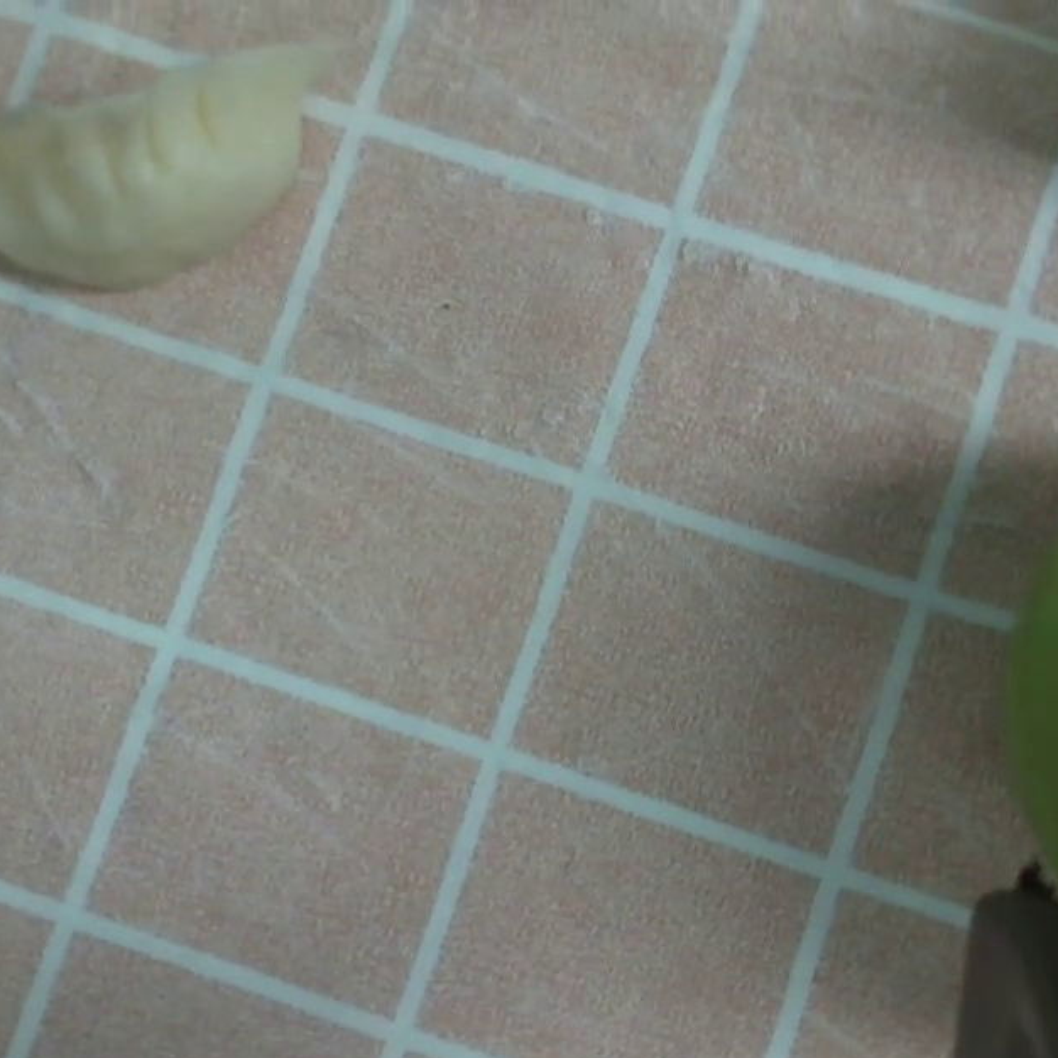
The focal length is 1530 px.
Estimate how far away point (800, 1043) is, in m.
0.212
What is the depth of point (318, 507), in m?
0.225
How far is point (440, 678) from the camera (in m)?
0.221
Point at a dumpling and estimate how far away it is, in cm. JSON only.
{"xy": [112, 188], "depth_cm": 21.7}
